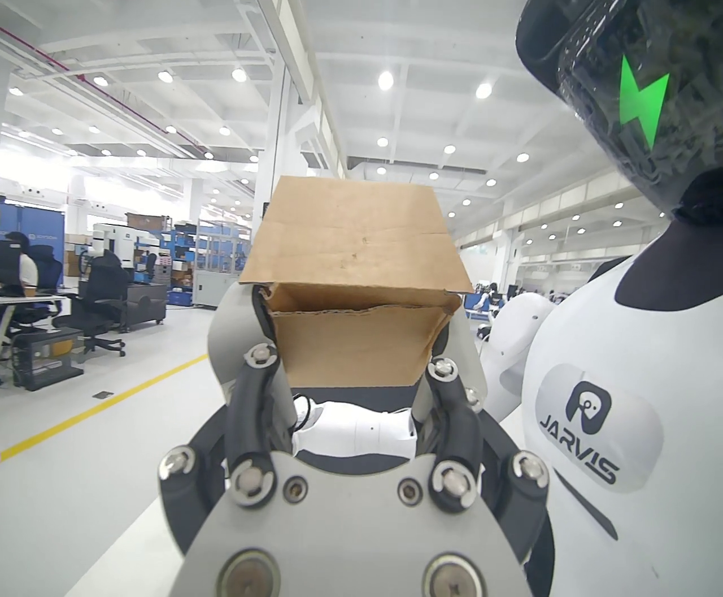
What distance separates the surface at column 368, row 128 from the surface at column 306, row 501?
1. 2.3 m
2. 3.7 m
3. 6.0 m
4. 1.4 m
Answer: 3
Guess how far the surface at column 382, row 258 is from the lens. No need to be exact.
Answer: 0.1 m
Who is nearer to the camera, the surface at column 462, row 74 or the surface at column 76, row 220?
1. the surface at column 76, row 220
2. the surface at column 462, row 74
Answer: 2
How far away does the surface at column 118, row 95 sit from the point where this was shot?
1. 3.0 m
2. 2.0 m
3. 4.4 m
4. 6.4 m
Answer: 3
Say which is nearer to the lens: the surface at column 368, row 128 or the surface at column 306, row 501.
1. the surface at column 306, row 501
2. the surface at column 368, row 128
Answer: 1
